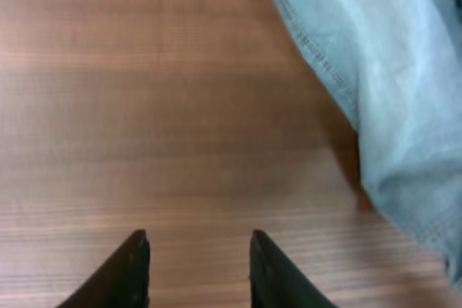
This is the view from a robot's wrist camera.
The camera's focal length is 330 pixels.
Input: How far forward of the tool tip is the jeans at (441, 168), along the tool axis, in millimetres? A rough figure will do. Tell me briefly.
Output: Roughly 202 millimeters.
Input: My fingers vs the jeans at (441, 168): how far apart, left to right, in millimetres? A rough figure will do. Tell me briefly.
Output: Should be 236 millimeters to the right.
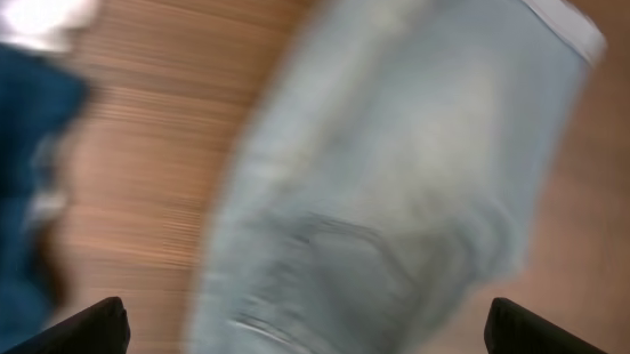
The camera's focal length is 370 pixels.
Input: How far forward of the tool tip is the jeans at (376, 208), along the tool axis, in millimetres? A rough figure will do. Tell me briefly.
Output: Roughly 229 millimeters.
Input: My fingers vs the jeans: how far apart, left to right, in millimetres? A rough figure will do. Tell me briefly.
Output: Should be 61 millimeters to the right.
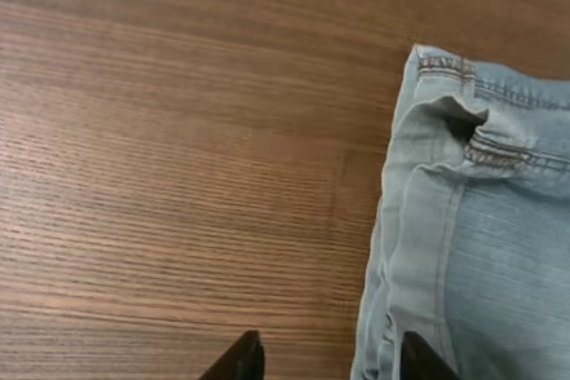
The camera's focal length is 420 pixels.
Input: How far forward of the tool tip is the jeans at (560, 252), along the tool axis, in millimetres? A rough figure will do. Tell me briefly.
Output: Roughly 133 millimeters.
Input: My fingers vs the jeans: how far apart, left to right, in millimetres? A rough figure will do. Tell me briefly.
Output: Should be 129 millimeters to the right.
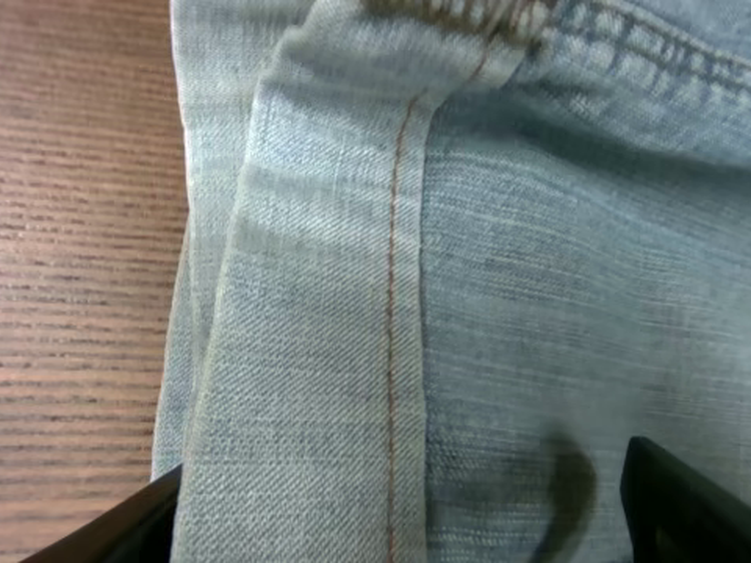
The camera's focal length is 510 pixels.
Input: How far forward of the tool tip is the jeans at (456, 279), along the tool axis, in millimetres? A rough figure will do. Tell me briefly.
Output: Roughly 26 millimeters.
Input: My fingers vs the jeans: how far apart, left to right, in millimetres? A rough figure will do. Tell me briefly.
Output: Should be 4 millimeters to the right.
